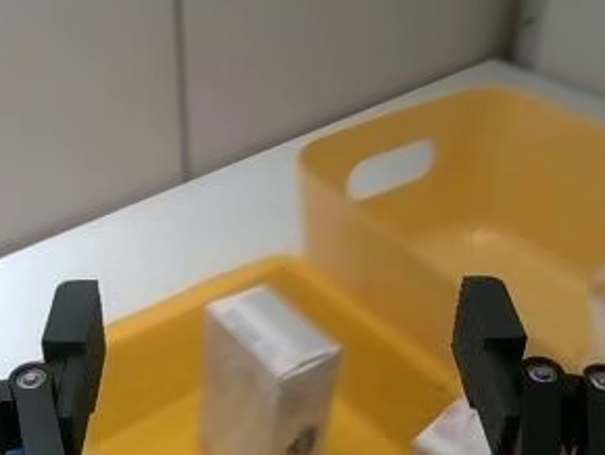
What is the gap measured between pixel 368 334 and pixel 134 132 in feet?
0.916

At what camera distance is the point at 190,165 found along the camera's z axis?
0.697 m

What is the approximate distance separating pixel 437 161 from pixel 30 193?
0.296 meters

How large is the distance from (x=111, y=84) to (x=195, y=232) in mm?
131

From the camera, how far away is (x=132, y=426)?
461 mm

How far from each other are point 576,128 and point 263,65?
0.867 feet

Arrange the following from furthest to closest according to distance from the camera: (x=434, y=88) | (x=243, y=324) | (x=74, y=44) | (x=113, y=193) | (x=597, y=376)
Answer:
(x=434, y=88) > (x=113, y=193) > (x=74, y=44) > (x=243, y=324) > (x=597, y=376)

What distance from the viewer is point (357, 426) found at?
47.5cm

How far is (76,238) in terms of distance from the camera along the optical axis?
0.609 m

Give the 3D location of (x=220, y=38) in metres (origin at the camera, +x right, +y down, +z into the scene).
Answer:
(-0.066, -0.150, 0.645)

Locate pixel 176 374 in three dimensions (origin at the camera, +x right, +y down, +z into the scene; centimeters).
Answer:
(-7.2, 8.4, 46.8)

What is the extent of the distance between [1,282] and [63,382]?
0.430m

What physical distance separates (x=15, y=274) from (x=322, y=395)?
0.281 meters

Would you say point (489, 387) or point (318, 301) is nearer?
point (489, 387)

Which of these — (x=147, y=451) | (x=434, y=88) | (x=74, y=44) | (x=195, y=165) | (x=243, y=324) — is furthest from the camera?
(x=434, y=88)

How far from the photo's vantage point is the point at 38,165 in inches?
22.67

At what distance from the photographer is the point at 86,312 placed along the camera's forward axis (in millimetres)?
168

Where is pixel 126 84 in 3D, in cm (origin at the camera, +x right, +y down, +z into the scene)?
(-13.0, -10.6, 59.8)

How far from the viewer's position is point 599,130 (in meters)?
0.555

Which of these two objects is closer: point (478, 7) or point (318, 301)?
point (318, 301)

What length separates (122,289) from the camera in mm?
569

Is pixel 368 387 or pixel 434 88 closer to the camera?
pixel 368 387

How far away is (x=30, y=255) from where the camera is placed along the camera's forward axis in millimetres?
584
